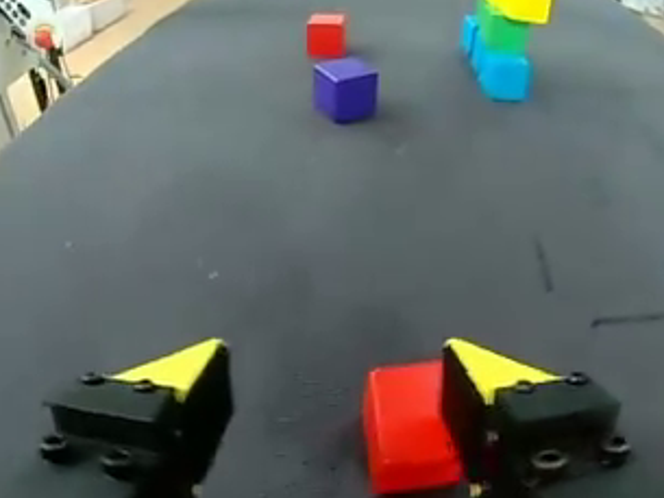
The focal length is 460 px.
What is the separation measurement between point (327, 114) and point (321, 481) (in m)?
0.221

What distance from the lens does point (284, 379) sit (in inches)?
6.11

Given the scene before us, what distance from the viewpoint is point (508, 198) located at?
0.226 m

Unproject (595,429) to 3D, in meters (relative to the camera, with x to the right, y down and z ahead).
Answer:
(0.046, 0.034, 0.068)

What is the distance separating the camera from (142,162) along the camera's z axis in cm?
24.9

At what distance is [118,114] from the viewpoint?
0.964 ft

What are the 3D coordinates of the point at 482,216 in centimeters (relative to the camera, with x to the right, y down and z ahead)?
(7.3, -1.5, 21.6)

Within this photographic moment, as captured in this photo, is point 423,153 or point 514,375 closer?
point 514,375

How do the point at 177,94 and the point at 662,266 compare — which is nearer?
the point at 662,266

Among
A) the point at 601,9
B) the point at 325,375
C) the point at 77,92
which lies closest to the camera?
the point at 325,375

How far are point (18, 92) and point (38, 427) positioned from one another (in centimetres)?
274.1

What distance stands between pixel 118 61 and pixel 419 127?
0.283m

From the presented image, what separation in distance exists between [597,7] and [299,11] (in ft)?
1.560

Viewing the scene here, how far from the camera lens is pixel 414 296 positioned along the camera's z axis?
7.17 inches

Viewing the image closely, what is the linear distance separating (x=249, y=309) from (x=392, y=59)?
267 millimetres

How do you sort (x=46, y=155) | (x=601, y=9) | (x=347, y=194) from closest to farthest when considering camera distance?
(x=347, y=194)
(x=46, y=155)
(x=601, y=9)

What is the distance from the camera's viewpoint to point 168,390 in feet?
0.276

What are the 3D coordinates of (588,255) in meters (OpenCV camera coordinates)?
(0.121, 0.007, 0.195)

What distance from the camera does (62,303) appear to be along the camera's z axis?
0.571 ft

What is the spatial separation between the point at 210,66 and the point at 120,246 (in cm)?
21.3

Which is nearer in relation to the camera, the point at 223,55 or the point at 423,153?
the point at 423,153

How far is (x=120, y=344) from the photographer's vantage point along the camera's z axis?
0.531ft

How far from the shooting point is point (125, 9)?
3.040 meters
